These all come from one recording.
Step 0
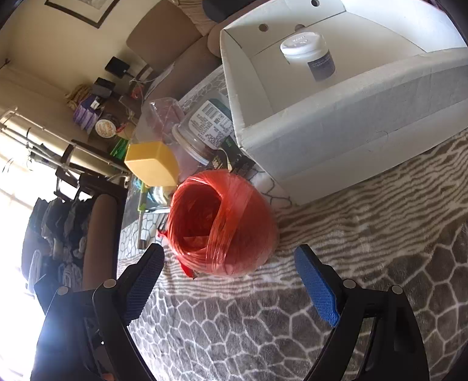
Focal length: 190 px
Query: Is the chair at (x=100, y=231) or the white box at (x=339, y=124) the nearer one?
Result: The white box
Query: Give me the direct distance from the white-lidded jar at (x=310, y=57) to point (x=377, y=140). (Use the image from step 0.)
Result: 9.7cm
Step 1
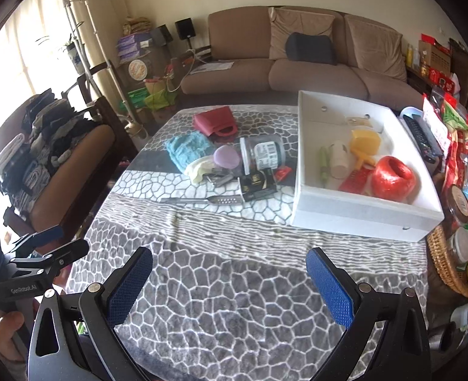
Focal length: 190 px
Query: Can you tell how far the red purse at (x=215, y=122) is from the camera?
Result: 50.7cm
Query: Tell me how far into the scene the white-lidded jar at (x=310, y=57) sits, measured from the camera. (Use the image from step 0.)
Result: 12.6cm
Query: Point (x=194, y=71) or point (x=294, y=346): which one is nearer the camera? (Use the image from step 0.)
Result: Point (x=294, y=346)
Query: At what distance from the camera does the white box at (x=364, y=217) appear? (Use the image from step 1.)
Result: 24.2cm
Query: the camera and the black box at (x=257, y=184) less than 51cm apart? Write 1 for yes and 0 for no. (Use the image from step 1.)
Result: 1
